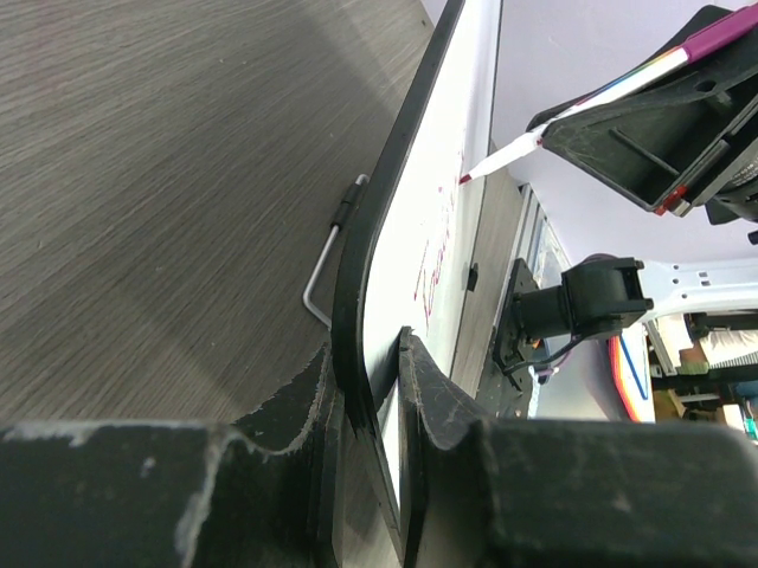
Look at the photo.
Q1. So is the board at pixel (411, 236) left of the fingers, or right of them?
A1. right

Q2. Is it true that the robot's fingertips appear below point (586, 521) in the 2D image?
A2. no

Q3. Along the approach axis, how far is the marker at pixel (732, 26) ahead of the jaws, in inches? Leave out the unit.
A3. 6.6

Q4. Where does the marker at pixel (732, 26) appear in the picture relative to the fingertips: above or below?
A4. above

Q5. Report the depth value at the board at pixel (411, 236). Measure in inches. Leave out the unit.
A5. 5.4

